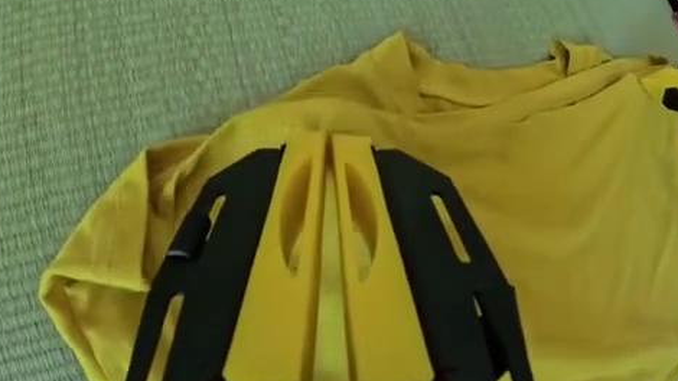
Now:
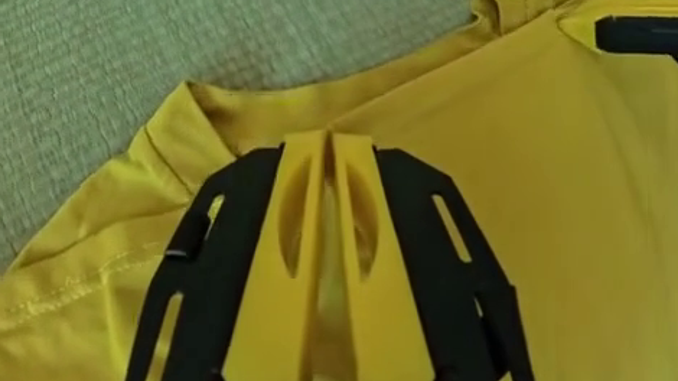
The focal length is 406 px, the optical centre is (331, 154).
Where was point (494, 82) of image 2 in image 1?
[561, 106]
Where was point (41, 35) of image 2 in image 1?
out of view
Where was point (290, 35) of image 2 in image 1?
[448, 35]
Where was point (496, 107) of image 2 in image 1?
[561, 122]
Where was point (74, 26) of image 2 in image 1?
out of view
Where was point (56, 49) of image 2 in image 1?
out of view
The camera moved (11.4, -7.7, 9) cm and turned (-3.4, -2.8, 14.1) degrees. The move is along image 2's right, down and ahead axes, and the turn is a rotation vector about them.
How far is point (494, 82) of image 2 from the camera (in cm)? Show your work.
Same point in image 1: (561, 106)
Lens distortion: too large to triangulate
Estimated depth ~ 25.9 cm
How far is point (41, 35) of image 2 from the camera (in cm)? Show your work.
Same point in image 1: out of view, so can't triangulate
Estimated depth ~ 20.0 cm
